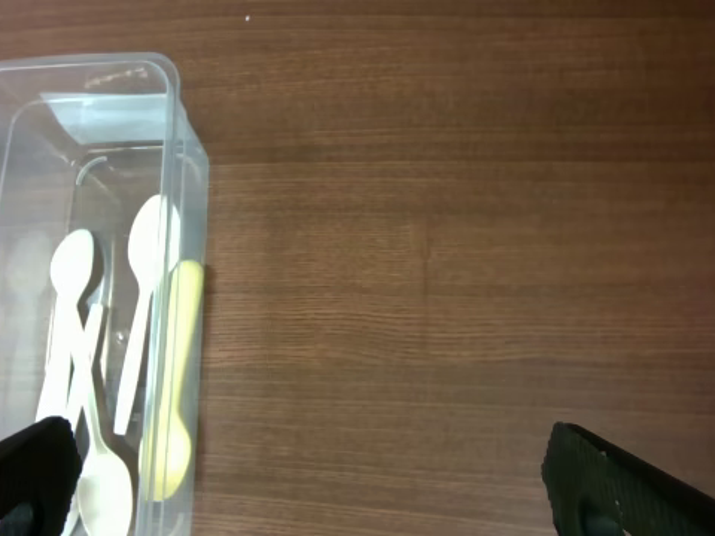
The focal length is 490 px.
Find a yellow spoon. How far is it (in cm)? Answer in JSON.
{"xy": [173, 439], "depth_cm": 31.5}
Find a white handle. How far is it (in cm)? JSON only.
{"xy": [140, 332], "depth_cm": 34.6}
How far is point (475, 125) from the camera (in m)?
0.361
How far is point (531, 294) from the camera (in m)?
0.331
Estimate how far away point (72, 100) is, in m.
0.320
